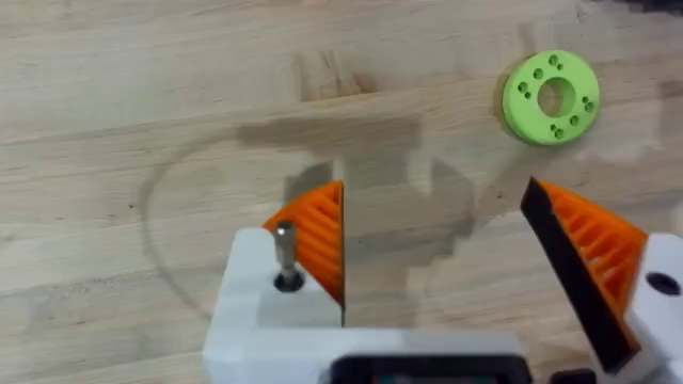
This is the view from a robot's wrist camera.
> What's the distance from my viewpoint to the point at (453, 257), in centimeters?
39.3cm
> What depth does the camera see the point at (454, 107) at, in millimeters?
394mm
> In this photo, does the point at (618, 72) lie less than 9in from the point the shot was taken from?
No
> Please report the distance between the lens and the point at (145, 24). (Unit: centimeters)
37.6cm
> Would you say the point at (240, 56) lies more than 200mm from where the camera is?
Yes
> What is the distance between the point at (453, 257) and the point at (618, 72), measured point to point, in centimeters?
26.1cm
